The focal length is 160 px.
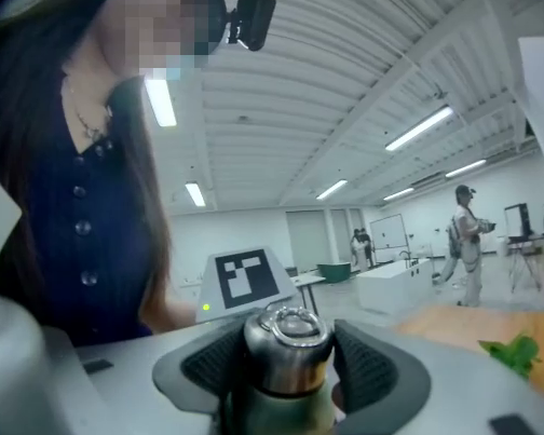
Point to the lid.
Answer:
[288, 339]

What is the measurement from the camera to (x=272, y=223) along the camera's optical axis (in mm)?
4834

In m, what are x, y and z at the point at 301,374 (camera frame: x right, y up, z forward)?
(0.012, -0.073, 0.055)

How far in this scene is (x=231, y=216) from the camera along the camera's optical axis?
4675mm

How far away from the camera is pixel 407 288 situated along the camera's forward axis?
1.817 meters

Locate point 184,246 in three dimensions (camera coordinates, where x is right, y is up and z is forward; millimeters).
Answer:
(-2403, -746, 4157)

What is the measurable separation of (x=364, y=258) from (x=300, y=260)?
6.076 feet

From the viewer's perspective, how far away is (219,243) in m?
4.420

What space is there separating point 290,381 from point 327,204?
5.489 metres

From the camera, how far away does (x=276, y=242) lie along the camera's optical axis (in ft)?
15.365

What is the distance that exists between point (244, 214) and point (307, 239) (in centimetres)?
203.5

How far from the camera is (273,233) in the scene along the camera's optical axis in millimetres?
4741

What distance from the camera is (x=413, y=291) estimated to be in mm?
1834

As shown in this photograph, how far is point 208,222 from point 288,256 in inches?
97.32

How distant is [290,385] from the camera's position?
0.180 feet
